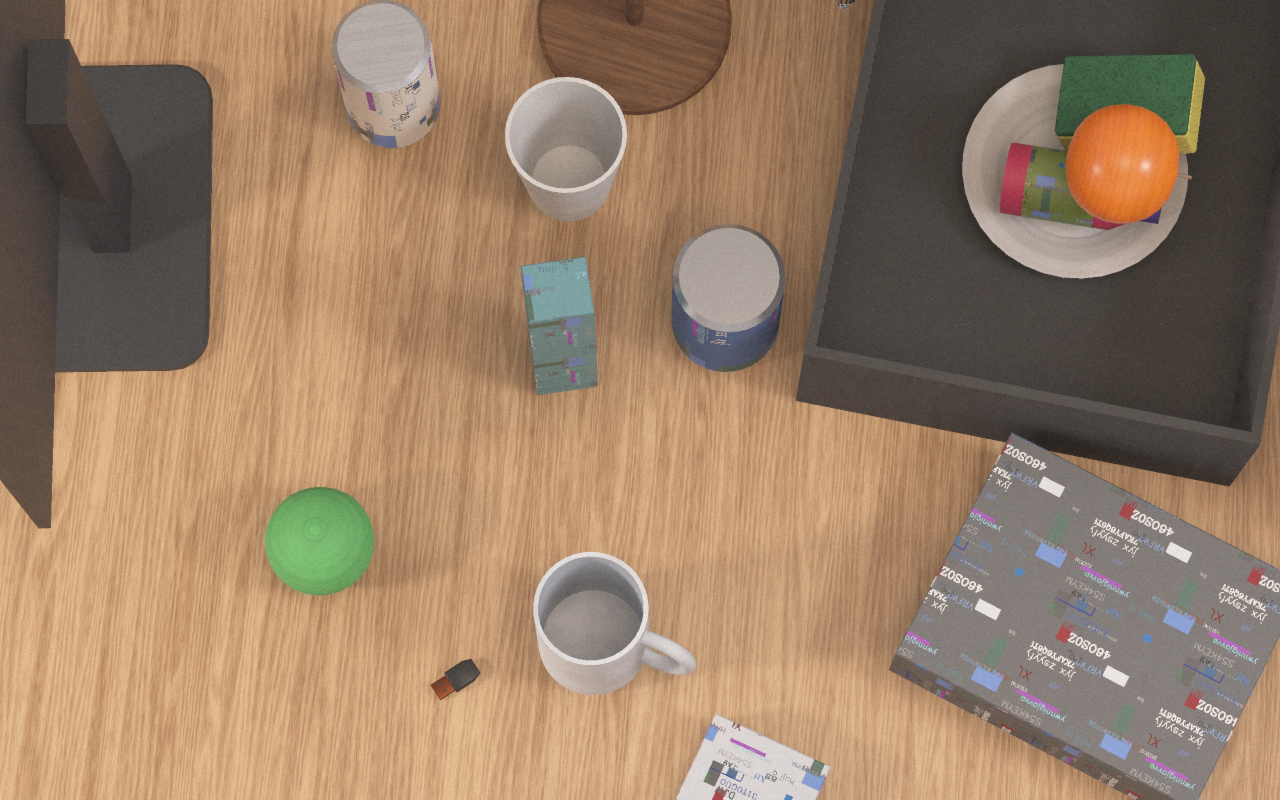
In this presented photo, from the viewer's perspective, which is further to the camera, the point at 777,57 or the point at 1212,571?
the point at 777,57

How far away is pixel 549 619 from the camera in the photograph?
7.562 ft

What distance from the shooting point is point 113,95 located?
239.2cm

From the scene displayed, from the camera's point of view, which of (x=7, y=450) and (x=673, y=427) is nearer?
(x=7, y=450)

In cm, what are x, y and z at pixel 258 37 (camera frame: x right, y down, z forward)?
(-26.8, -25.5, 241.3)

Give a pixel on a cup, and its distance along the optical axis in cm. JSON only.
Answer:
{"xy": [566, 145], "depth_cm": 238.8}

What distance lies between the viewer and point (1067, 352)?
235.2 cm

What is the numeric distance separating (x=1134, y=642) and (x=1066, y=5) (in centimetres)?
47.0

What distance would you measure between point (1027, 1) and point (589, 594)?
52.4cm

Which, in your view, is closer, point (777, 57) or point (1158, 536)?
point (1158, 536)

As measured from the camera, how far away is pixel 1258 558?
2319 mm

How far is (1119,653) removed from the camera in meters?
2.240

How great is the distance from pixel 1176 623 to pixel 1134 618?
28mm

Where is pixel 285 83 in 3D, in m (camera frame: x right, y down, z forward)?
(-0.248, -0.222, 2.405)

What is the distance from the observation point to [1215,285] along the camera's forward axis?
2.364m

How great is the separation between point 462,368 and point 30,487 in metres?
0.360

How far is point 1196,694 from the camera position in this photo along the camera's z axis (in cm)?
223.3

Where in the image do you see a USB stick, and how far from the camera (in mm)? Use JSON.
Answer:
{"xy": [456, 678], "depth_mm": 2291}

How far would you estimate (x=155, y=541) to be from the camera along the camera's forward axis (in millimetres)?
2323
